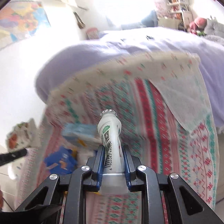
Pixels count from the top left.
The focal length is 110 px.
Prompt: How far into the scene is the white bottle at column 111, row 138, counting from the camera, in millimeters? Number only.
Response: 113

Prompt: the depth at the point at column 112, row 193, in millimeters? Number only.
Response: 71

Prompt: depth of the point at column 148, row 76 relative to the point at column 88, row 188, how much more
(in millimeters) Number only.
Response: 127

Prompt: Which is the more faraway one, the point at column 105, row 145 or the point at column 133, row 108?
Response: point at column 133, row 108

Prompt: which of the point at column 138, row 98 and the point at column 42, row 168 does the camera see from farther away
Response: point at column 42, row 168

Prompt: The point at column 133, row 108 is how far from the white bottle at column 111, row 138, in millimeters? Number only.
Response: 118

